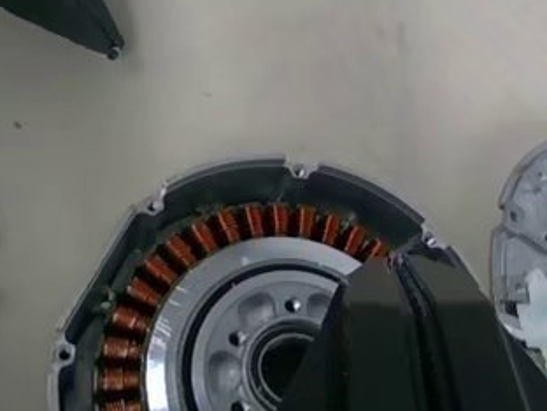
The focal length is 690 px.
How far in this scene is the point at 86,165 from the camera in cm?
17.0

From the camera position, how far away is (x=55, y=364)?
12.5 centimetres

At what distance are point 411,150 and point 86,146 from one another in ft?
0.295

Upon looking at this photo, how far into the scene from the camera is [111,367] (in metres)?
0.133

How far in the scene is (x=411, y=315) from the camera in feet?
0.247

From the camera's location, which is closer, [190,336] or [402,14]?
[190,336]

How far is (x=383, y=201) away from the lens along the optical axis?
0.512ft

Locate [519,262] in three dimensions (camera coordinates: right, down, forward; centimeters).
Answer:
(5.7, 1.3, 15.8)

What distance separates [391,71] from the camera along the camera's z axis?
8.25 inches

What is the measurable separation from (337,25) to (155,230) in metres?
0.099

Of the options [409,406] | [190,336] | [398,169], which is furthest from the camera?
[398,169]

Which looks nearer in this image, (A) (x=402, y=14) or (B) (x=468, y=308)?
(B) (x=468, y=308)

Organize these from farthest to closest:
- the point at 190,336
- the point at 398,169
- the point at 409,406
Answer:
1. the point at 398,169
2. the point at 190,336
3. the point at 409,406

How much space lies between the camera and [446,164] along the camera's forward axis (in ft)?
0.662

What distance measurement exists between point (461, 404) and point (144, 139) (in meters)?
0.130

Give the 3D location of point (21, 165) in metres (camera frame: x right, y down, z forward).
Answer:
(-0.059, -0.009, 0.166)

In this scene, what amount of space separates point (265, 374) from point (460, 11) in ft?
0.477

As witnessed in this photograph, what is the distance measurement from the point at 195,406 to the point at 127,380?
1.4 centimetres

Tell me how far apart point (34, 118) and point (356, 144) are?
85 millimetres

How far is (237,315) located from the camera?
143 millimetres

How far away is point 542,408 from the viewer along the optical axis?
0.064 metres

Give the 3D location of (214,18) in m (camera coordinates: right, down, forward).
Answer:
(-0.016, -0.053, 0.199)

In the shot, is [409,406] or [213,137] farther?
[213,137]
